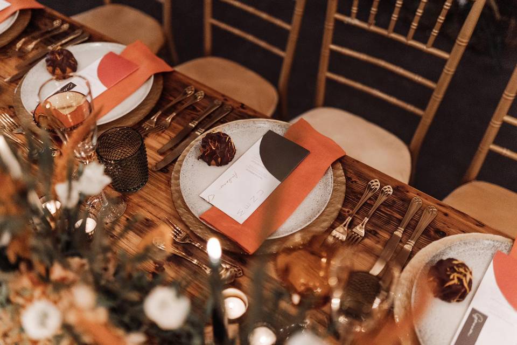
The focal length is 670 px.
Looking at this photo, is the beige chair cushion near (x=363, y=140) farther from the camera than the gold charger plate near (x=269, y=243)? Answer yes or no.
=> yes
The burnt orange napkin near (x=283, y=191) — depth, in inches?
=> 45.5 in from the camera.
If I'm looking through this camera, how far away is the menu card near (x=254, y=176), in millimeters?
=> The camera is 1184 mm from the menu card near (x=254, y=176).
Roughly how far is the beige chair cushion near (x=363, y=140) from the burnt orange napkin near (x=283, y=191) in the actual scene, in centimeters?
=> The distance is about 53.8 cm.
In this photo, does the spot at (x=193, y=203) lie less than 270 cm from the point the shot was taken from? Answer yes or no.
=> yes
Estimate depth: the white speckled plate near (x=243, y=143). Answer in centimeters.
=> Close to 124.5 cm.
